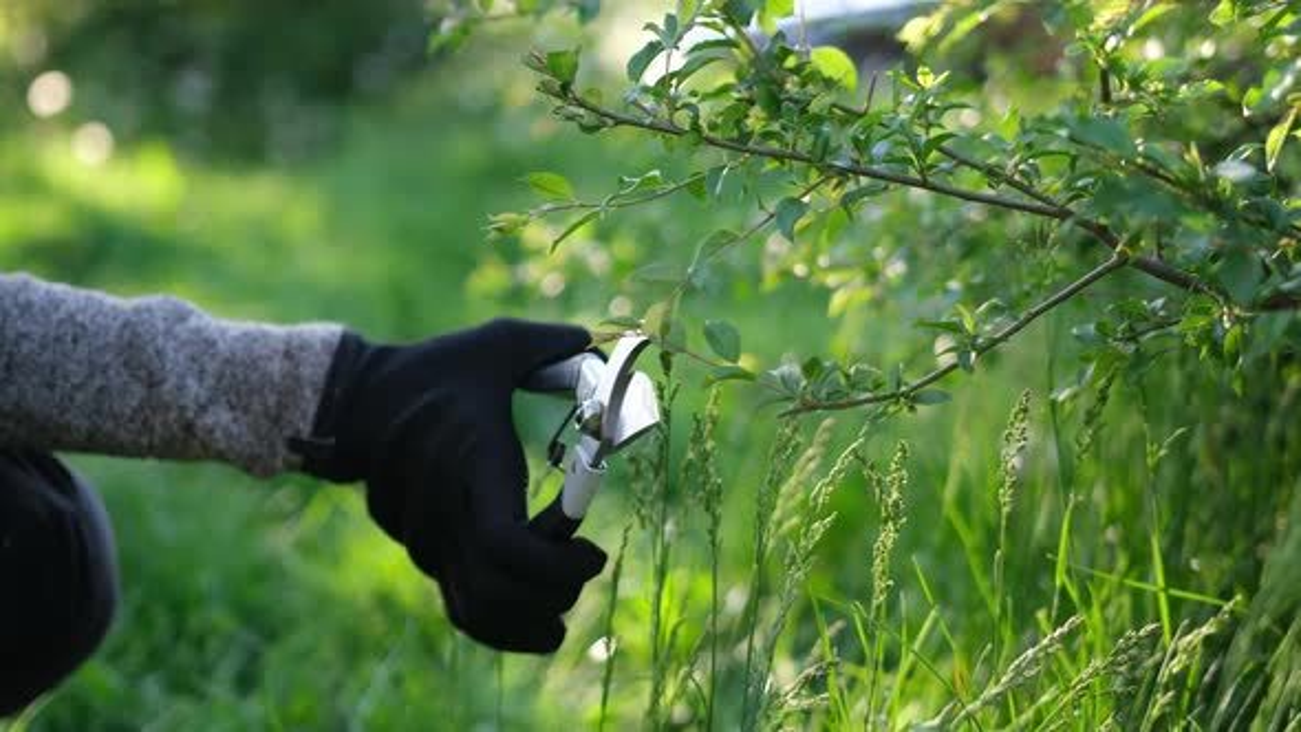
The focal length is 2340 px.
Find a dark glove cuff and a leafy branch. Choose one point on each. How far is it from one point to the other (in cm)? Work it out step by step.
Dark glove cuff: pixel (331, 415), depth ≈ 124.6 cm
Leafy branch: pixel (902, 179), depth ≈ 101.8 cm
Offset across the image ≈ 30.0 cm
Depth offset = 124.6 − 101.8 = 22.8 cm
Total distance = √(offset across the image² + depth offset²) = √(30.0² + 22.8²) = 37.7 cm
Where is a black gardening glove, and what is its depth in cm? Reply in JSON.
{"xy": [457, 470], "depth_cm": 118.5}
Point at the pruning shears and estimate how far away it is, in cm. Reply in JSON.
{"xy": [594, 422], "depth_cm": 108.8}
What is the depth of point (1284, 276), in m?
0.99
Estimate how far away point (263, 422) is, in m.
1.26
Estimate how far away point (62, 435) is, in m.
1.25
